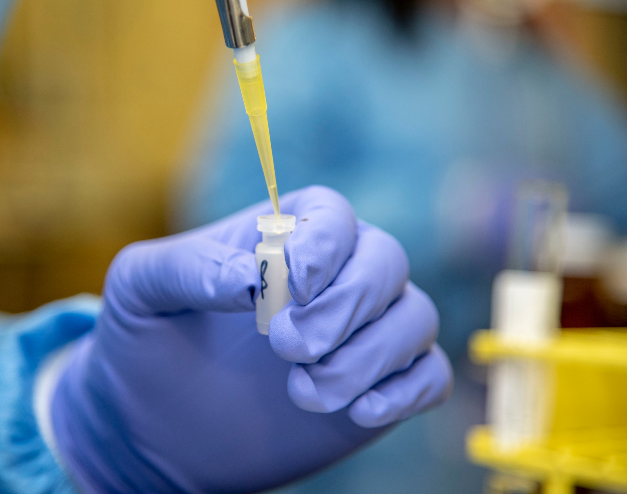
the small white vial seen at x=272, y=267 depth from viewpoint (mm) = 191
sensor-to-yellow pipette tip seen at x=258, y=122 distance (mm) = 188
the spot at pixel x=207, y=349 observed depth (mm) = 231
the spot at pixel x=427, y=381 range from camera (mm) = 222
